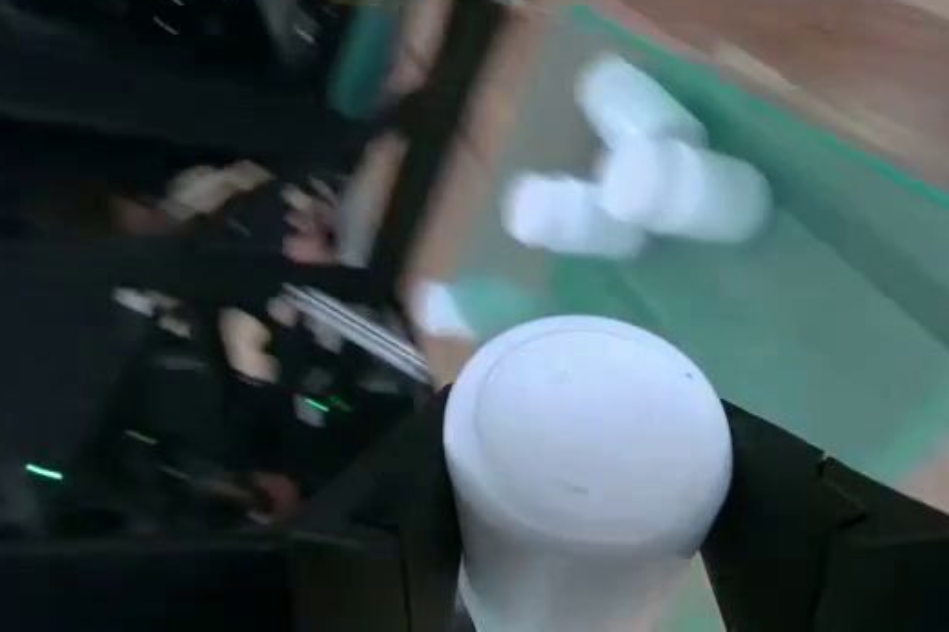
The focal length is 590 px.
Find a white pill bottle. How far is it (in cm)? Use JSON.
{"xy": [583, 454], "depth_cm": 7.7}
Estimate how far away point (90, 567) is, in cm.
3.6
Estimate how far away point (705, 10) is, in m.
0.306
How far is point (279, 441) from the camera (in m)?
0.734
